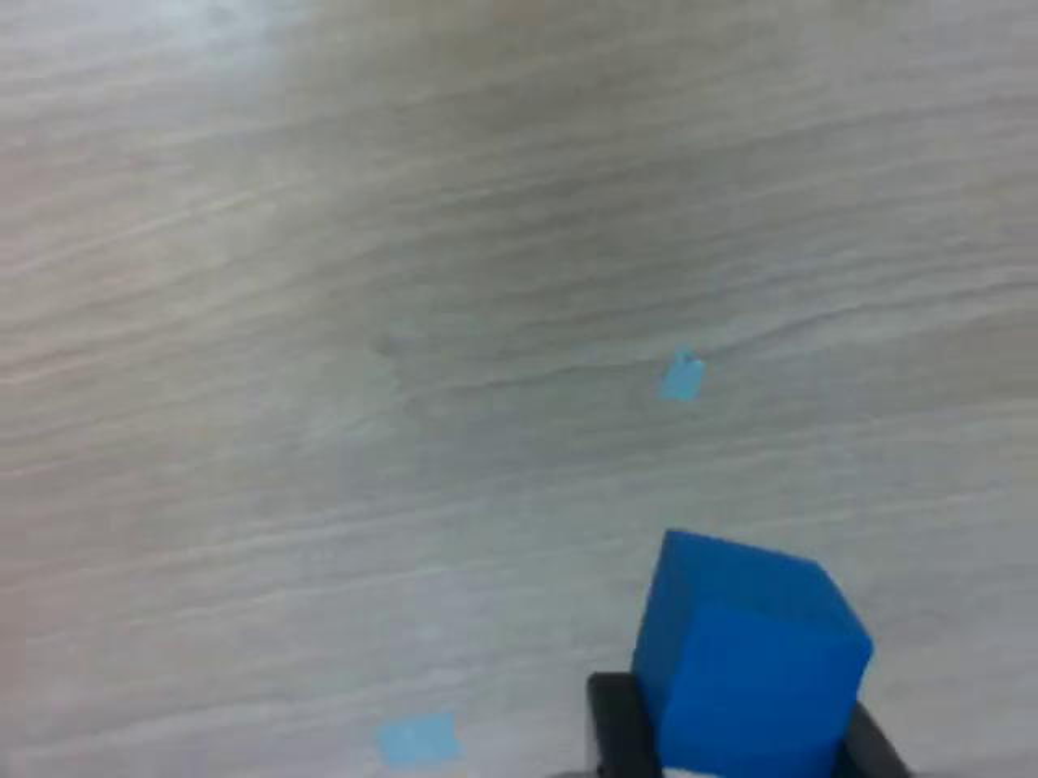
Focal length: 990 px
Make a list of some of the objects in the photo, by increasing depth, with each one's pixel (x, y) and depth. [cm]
- light blue tape piece: [681, 381]; 29.4 cm
- light blue tape piece: [417, 741]; 34.3 cm

